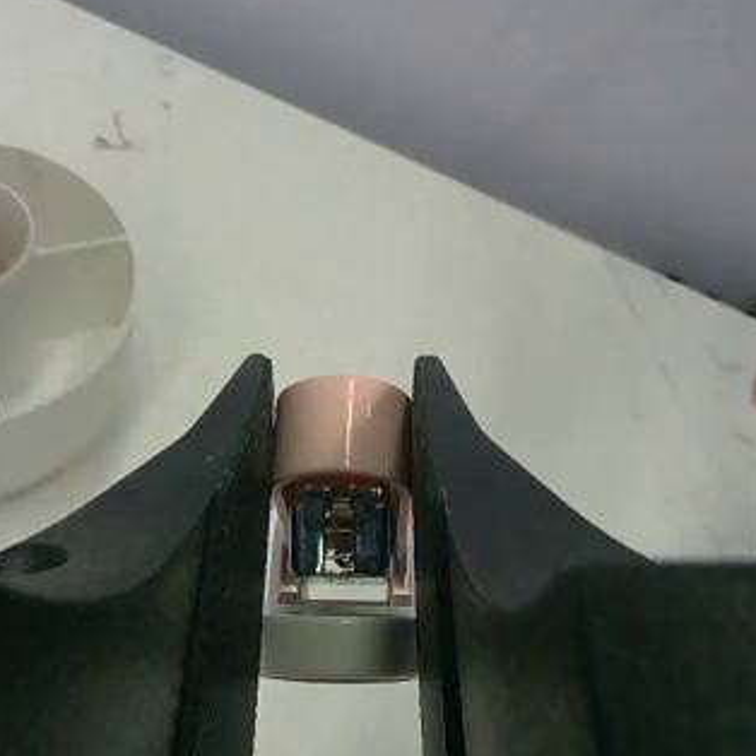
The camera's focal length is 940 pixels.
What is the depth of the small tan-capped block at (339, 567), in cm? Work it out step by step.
Real span ≈ 4.1 cm
Edges: (339, 376), (339, 682)
Span in pixels = 682 - 376 = 306 px
Depth = focal length × real span / span in pixels = 940 × 4.1 / 306 = 12.6 cm
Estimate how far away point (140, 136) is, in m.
0.586
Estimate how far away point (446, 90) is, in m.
0.644
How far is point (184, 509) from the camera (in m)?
0.087
